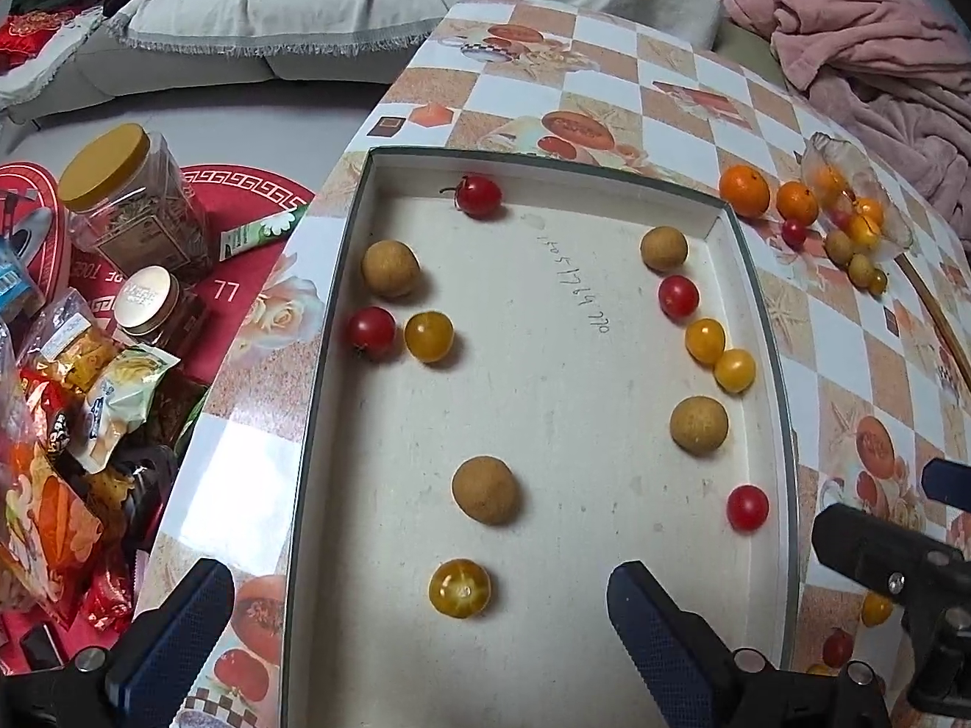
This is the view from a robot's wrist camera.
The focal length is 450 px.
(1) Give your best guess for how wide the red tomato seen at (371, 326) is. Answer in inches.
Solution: 0.9
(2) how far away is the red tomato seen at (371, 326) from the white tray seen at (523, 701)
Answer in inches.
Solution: 6.8
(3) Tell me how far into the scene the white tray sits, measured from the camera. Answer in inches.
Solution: 6.4
